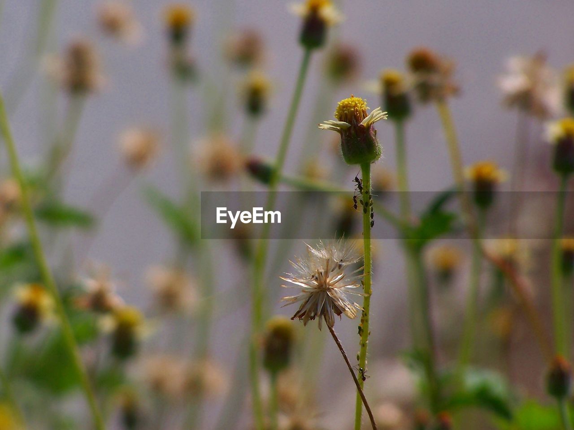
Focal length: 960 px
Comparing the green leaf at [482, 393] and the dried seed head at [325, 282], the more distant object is the green leaf.
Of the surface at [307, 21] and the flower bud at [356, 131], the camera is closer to the flower bud at [356, 131].
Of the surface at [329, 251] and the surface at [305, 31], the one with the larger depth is the surface at [305, 31].
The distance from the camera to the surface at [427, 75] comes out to 263 millimetres.
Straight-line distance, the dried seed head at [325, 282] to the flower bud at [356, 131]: 27 millimetres.
